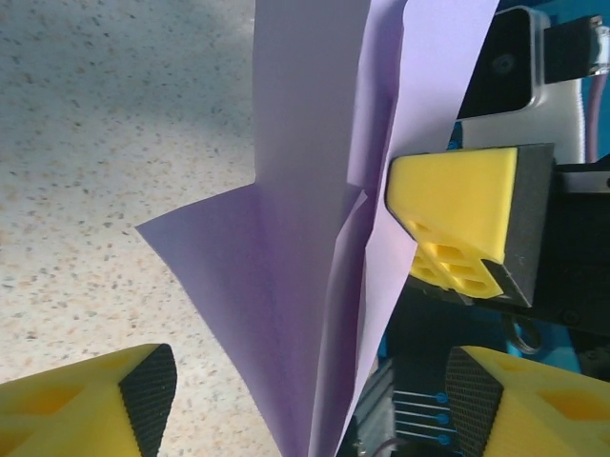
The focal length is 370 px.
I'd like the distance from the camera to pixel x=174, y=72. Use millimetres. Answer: about 255 mm
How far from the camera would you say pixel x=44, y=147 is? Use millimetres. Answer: about 178 mm
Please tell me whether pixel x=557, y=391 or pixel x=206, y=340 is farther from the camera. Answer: pixel x=206, y=340
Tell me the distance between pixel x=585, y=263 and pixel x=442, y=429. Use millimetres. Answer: about 619 mm
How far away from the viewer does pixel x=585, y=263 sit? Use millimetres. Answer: about 132 mm
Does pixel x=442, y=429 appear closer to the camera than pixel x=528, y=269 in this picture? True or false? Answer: false
